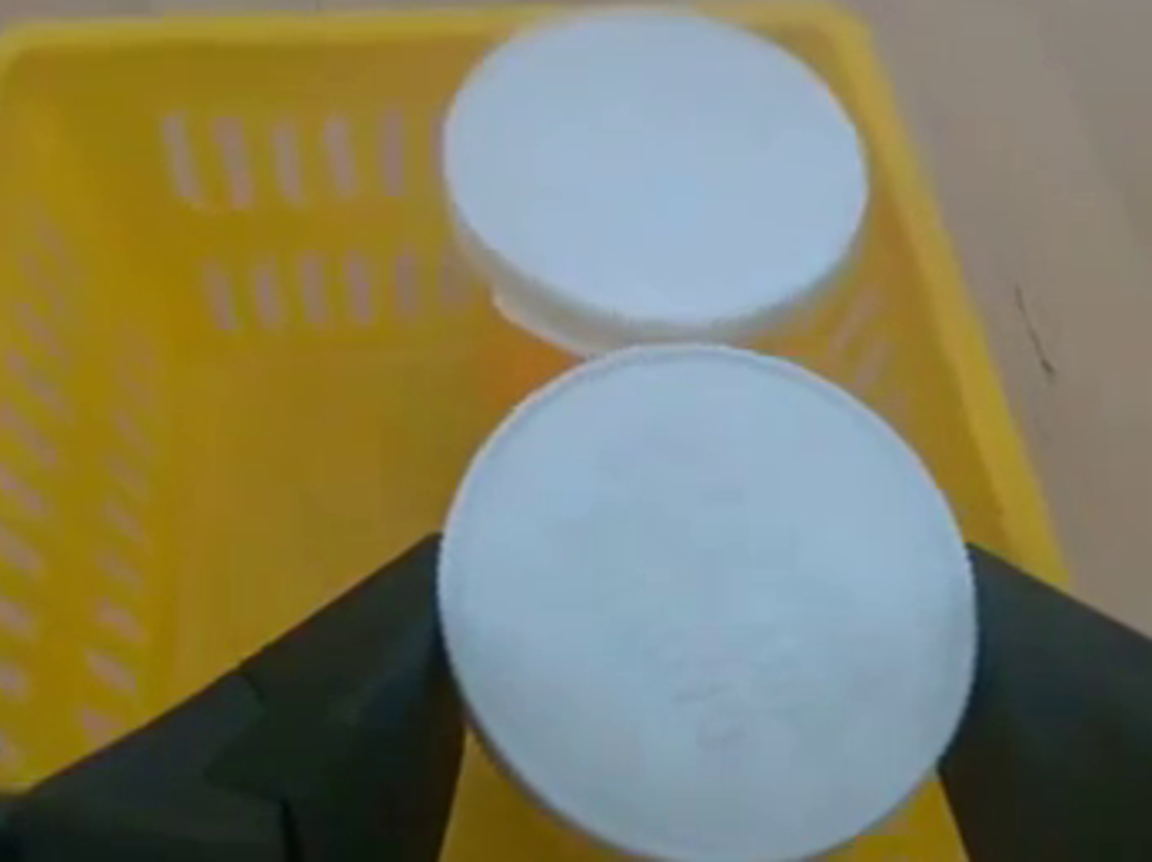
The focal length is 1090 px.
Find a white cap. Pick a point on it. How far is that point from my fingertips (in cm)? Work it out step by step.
Where the fingertips would meet: pixel (696, 610), depth ~ 10.9 cm
White cap: pixel (710, 574), depth ~ 9.3 cm
Forward = object depth - fingertip depth = 9.3 - 10.9 = -1.6 cm
Right of the fingertips ~ 0.0 cm
Down from the fingertips ~ -0.6 cm
Straight-line distance = sqrt(forward**2 + right**2 + down**2) = sqrt((-1.6)**2 + 0.0**2 + (-0.6)**2) = 1.7 cm
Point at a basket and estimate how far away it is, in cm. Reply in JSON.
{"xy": [184, 421], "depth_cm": 16.5}
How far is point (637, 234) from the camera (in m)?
0.110
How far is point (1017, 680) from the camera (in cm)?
8.3
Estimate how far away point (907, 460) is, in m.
0.100
